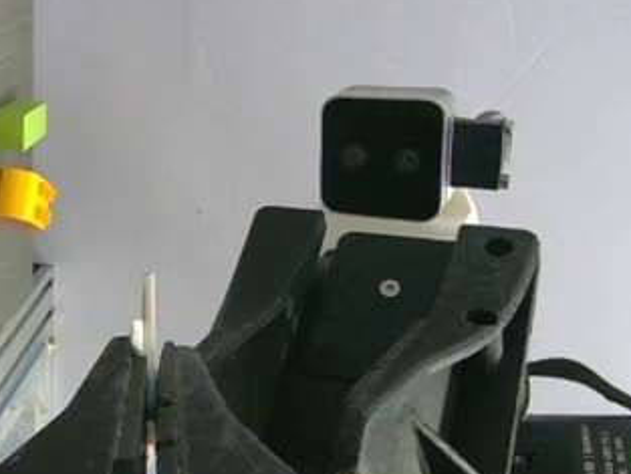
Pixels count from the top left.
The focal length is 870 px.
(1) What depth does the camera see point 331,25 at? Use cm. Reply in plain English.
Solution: Its depth is about 66 cm.
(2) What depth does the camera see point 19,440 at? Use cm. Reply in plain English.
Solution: Its depth is about 69 cm.
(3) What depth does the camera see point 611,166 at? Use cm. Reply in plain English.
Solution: Its depth is about 71 cm.
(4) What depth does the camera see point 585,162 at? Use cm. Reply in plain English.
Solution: Its depth is about 70 cm.
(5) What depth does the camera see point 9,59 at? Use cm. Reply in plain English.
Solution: Its depth is about 58 cm.
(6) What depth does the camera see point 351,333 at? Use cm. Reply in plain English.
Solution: Its depth is about 27 cm.
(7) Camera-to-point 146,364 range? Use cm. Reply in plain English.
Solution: Maybe 13 cm.
